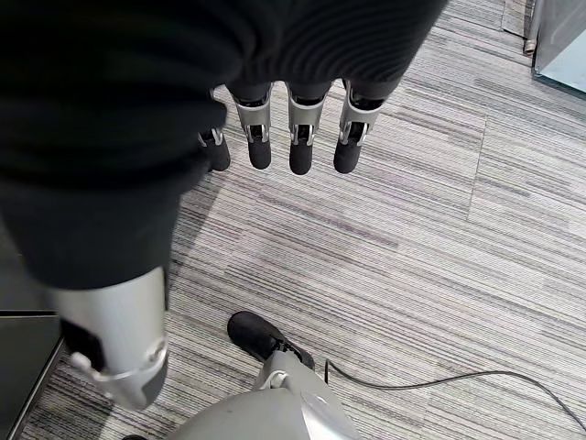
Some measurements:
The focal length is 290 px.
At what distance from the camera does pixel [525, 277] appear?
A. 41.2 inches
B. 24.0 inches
B. 24.0 inches
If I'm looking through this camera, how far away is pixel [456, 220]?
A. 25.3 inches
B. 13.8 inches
A. 25.3 inches
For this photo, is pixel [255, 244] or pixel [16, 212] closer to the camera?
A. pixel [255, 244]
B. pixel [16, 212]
B. pixel [16, 212]
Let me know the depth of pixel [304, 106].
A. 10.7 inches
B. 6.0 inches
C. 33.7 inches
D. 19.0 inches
B. 6.0 inches
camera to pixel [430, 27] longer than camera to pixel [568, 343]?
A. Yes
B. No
B. No
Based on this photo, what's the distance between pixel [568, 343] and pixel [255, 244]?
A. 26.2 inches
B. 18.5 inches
A. 26.2 inches
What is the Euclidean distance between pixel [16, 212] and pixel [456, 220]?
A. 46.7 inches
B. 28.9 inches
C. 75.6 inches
B. 28.9 inches
